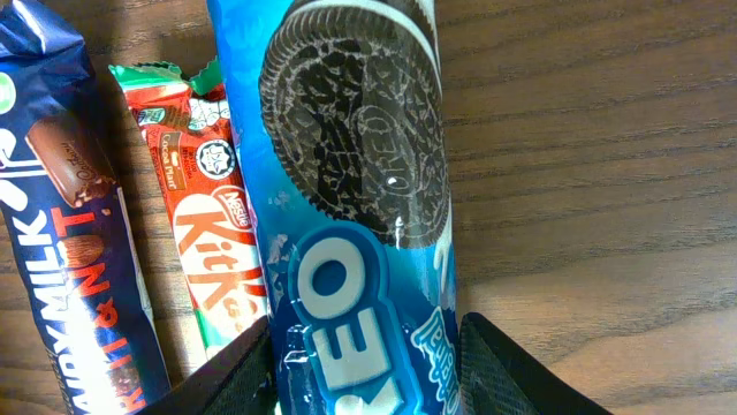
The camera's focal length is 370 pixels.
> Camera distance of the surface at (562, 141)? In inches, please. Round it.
4 inches
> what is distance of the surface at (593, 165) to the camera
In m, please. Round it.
0.10 meters
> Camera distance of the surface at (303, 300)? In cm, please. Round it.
7 centimeters
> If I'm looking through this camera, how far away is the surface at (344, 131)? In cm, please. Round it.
6 centimeters
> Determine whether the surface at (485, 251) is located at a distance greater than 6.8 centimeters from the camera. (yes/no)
Yes
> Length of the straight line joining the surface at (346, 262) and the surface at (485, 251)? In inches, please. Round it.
2 inches
